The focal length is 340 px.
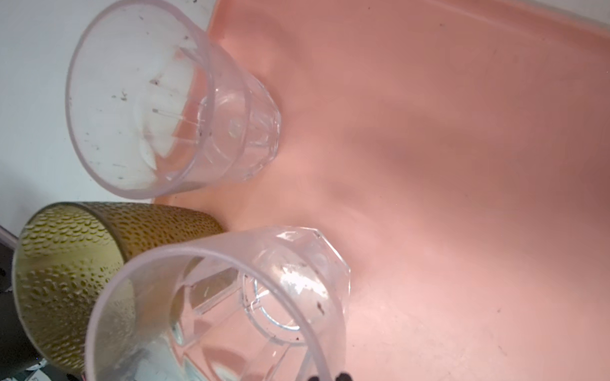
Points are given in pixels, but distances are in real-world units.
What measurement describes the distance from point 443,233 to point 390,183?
42 millimetres

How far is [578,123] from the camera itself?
17.1 cm

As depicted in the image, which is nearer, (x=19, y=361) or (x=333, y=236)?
(x=333, y=236)

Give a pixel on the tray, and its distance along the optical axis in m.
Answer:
(591, 215), 0.170 m

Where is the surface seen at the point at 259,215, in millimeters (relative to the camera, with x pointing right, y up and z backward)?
(-32, -17, -236)

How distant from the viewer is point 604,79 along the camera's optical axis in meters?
0.167

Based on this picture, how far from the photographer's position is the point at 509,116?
182 millimetres

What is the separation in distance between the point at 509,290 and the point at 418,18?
158 millimetres

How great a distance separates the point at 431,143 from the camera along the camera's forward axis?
0.196 m

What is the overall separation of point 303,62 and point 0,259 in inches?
12.54

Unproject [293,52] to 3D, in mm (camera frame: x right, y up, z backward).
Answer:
(-7, 84, -225)

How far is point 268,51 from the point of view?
9.08 inches

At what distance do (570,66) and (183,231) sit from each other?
22.8cm

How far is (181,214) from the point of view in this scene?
0.690 ft

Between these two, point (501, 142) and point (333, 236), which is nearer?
point (501, 142)

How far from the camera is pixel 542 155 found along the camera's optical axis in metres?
0.177

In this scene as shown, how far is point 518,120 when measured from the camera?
0.592 ft

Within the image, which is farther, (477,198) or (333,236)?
(333,236)
